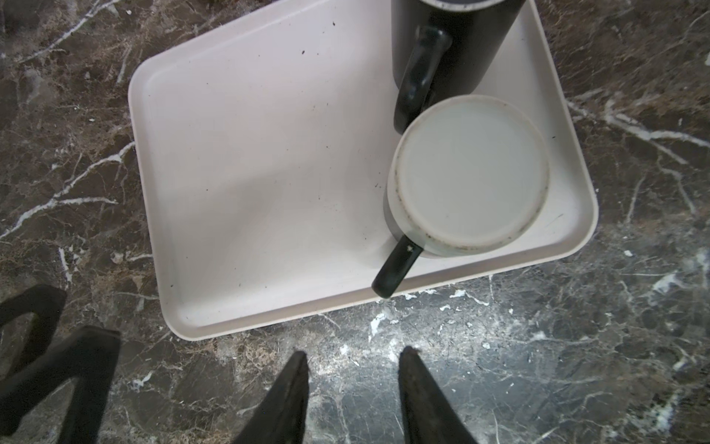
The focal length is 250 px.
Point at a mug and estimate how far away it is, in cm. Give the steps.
Location: (469, 170)
Edge pixels: (415, 119), (475, 254)
Apparent span = sqrt((475 - 415)**2 + (254 - 119)**2) = 148 px
True span ~ 6.4 cm
Depth = focal length * true span / apparent span = 250 * 6.4 / 148 = 10.8 cm
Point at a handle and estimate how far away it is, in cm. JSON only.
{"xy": [432, 43], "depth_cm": 13.6}
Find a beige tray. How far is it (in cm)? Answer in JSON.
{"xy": [262, 107], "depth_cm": 24.3}
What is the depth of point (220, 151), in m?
0.249
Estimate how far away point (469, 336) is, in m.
0.206
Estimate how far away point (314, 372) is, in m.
0.226
